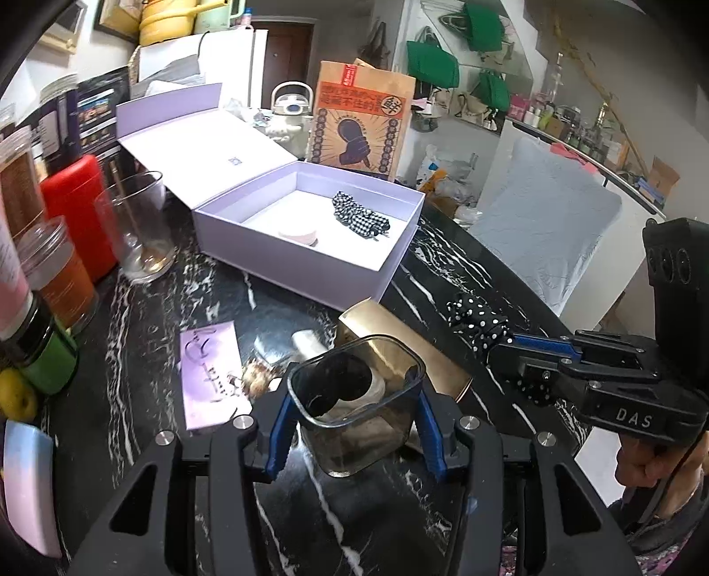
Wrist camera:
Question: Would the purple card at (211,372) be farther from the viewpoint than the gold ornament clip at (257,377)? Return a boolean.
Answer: True

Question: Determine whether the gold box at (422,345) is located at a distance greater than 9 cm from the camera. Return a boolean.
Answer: True

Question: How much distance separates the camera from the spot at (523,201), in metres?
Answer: 0.732 m.

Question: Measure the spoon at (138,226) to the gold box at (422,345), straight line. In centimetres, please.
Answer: 28.3 cm.

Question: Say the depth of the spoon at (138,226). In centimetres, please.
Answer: 20.0 cm.

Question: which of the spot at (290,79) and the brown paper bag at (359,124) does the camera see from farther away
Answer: The spot at (290,79).

